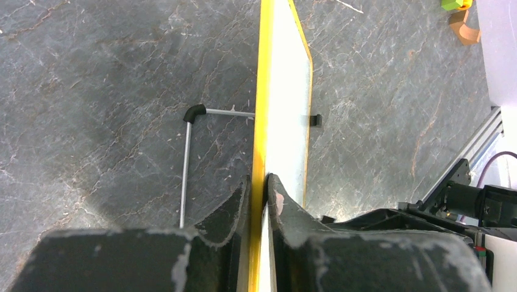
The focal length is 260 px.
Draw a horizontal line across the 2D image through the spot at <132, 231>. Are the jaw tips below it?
no

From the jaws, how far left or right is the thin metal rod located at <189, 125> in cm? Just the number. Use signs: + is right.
-7.4

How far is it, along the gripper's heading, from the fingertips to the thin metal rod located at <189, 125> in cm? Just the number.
11.3

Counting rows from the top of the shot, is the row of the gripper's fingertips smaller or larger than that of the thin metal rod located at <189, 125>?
larger

